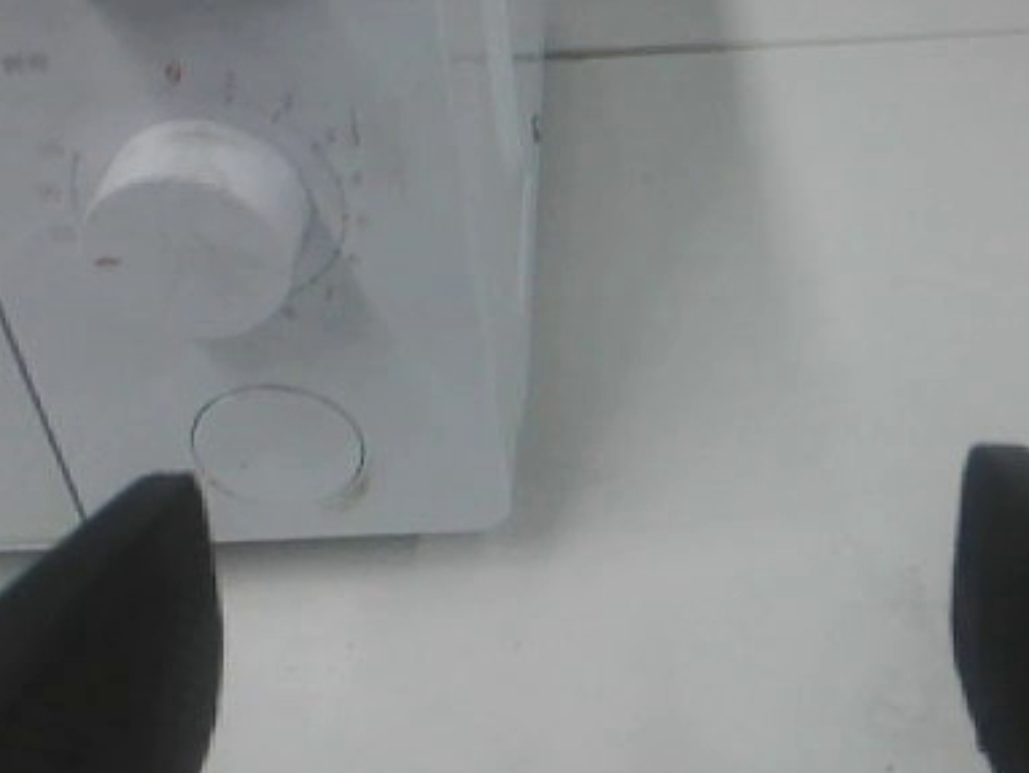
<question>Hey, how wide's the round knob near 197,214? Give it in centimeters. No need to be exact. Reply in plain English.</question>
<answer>It measures about 4 centimetres.</answer>
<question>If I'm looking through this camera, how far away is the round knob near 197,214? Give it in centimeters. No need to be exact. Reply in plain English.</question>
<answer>Looks like 23 centimetres.</answer>
